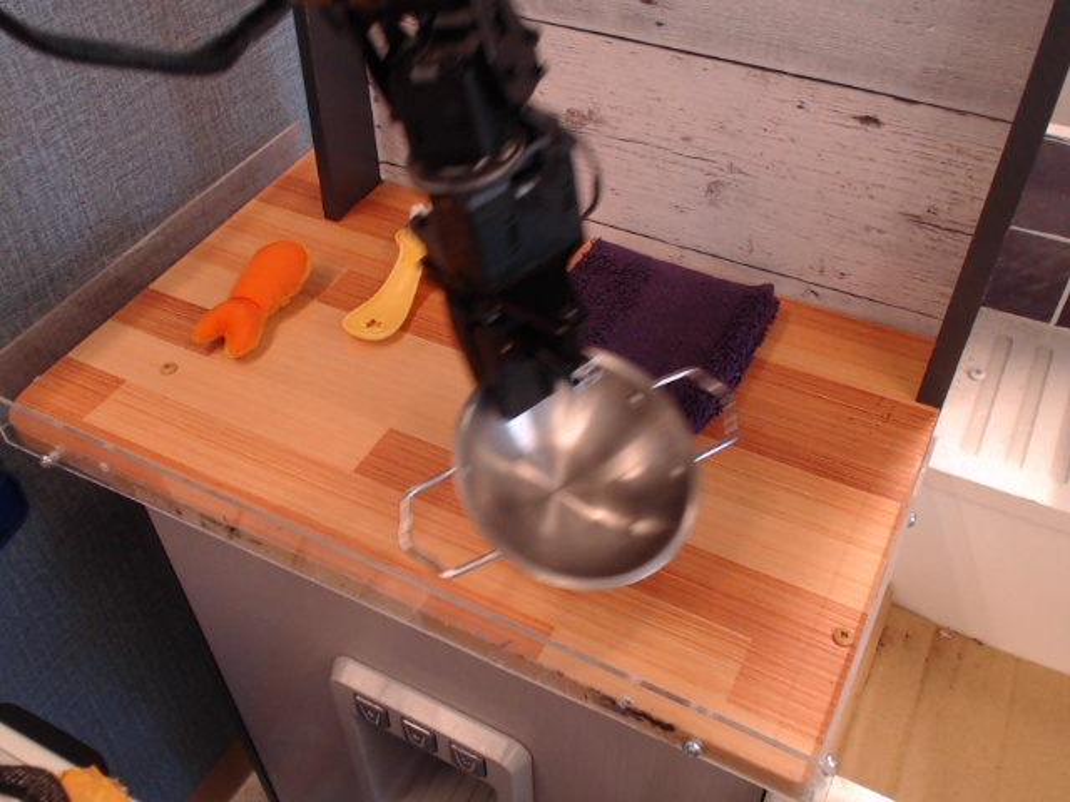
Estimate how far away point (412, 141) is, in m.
0.330
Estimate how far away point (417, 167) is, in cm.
33.7
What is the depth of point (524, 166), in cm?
34.2
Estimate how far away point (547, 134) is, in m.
0.342
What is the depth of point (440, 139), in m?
0.327
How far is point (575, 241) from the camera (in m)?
0.370
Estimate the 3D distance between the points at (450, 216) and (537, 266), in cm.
3.6
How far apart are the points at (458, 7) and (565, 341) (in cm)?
12.0
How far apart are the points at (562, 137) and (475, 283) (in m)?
0.059
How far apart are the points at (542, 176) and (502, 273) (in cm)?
3.6
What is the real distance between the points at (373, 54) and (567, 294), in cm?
9.9
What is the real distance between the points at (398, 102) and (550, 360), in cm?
10.2
